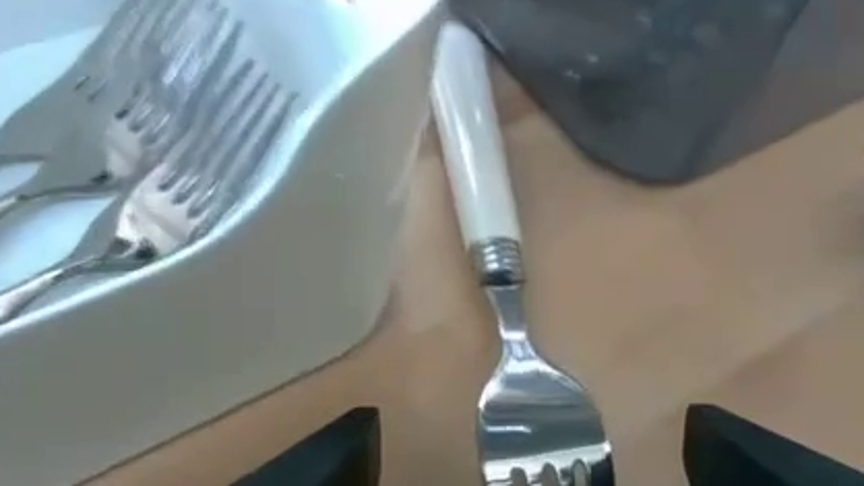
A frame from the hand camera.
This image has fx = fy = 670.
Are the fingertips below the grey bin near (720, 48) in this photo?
yes
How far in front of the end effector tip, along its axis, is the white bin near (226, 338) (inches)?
0.5
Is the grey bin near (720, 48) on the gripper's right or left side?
right
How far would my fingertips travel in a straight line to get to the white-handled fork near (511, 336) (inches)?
1.7
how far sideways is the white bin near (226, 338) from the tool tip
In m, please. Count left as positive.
0.054
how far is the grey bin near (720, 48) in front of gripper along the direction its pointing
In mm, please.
65
